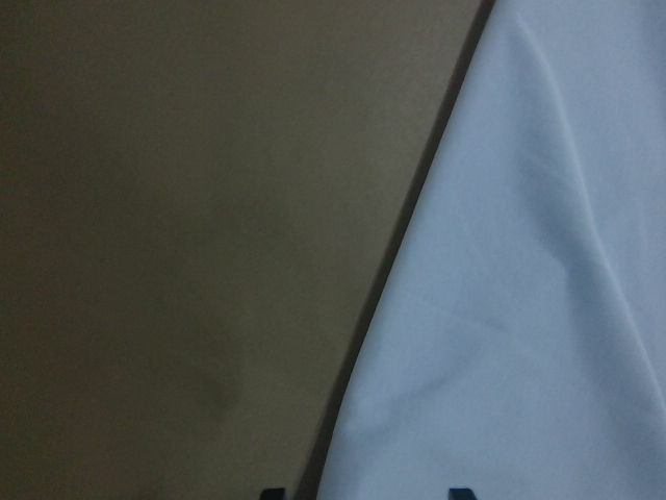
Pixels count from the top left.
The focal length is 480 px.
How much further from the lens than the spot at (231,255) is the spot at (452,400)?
4.0 cm
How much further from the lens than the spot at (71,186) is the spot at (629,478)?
11.6 cm
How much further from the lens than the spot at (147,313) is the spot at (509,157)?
7.1 cm
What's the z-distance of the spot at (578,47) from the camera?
27.3 cm
